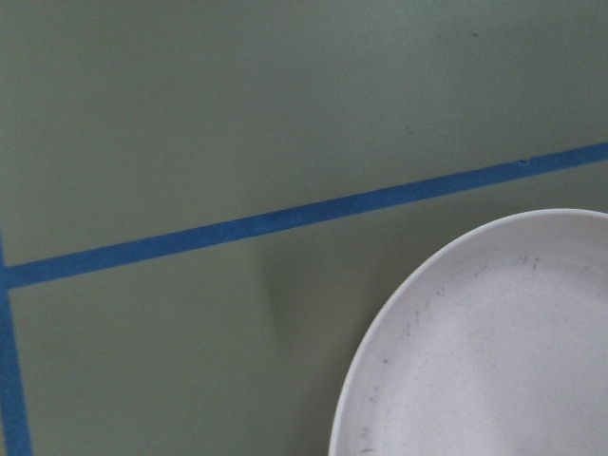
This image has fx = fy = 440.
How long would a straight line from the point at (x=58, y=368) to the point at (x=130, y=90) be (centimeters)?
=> 12.8cm
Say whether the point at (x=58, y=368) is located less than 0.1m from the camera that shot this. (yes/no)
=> no
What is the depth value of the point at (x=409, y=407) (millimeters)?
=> 199mm
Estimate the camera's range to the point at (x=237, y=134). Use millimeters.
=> 212mm
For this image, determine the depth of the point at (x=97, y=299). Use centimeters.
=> 19.4cm
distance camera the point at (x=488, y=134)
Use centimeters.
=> 23.3cm
